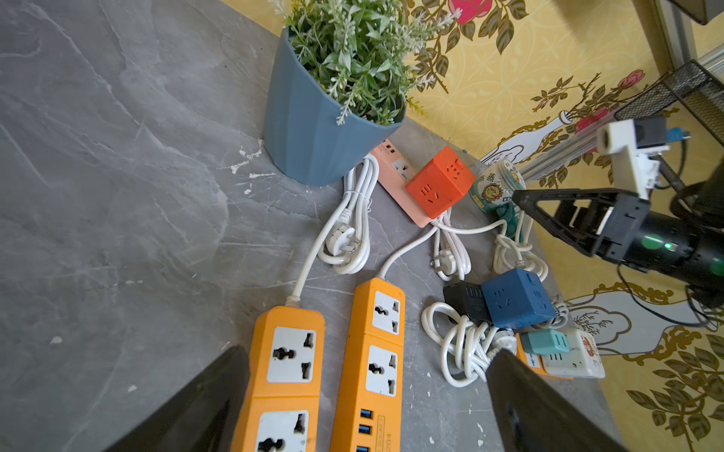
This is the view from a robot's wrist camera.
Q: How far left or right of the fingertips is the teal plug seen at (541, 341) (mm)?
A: right by 250 millimeters
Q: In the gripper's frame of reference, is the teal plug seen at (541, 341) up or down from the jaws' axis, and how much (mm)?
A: down by 217 millimeters
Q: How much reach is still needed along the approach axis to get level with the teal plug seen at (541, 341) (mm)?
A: 182 millimeters
